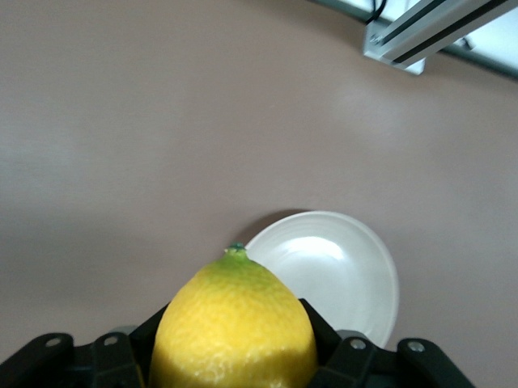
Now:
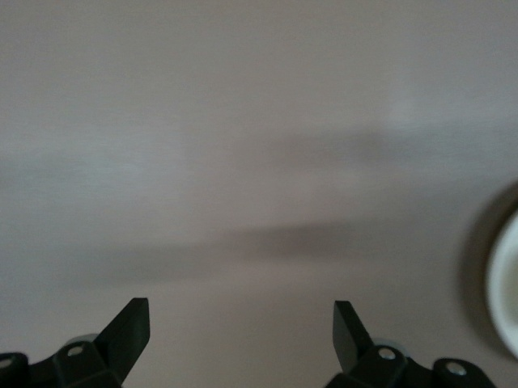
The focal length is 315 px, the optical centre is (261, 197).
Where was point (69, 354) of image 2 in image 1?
on the gripper
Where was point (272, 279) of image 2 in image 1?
[28, 246]
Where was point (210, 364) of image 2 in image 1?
out of view
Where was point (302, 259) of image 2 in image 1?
[65, 232]
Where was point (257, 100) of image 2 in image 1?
[57, 76]
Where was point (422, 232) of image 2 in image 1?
[188, 233]
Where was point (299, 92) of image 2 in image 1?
[99, 81]
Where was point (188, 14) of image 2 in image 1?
out of view
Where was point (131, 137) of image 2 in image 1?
out of view
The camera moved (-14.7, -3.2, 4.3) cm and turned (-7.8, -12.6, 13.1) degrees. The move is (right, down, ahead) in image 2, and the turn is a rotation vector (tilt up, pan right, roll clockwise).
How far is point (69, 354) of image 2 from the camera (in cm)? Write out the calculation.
Same point in image 1: it moves with the camera, so can't triangulate
Depth ≈ 10.4 cm
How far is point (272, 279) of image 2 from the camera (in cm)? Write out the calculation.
Same point in image 1: (28, 246)
Lens distortion: small
With the camera's turn undone = (28, 246) rotated by (7.8, 12.6, -13.1) degrees = (134, 237)
Shift in x = 134 - 272 = -138 px
Pixels from centre = 134 - 261 = -127 px
Depth = (focal length · move right - pixels from centre · move ahead) / shift = (315 · (-14.7) - (-127) · 4.3) / (-138) = (-4630.5 - (-546.1)) / (-138) = -4084.4 / (-138) = 29.6 cm
